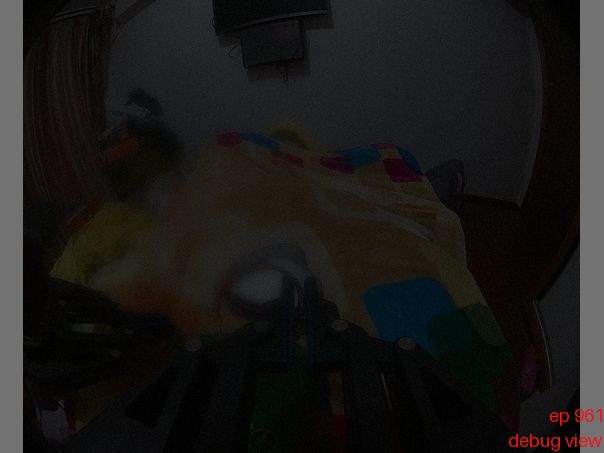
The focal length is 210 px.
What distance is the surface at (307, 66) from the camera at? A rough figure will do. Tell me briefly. 103 cm.
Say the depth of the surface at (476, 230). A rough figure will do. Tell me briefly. Close to 106 cm.
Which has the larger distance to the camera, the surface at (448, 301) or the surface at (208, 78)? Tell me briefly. The surface at (208, 78), by depth.
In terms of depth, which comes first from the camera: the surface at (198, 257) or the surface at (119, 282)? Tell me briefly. The closer one is the surface at (119, 282).
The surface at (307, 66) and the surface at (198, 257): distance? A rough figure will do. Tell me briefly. Just about 129 cm.
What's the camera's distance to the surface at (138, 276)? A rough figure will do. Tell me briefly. I'd estimate 21 cm.
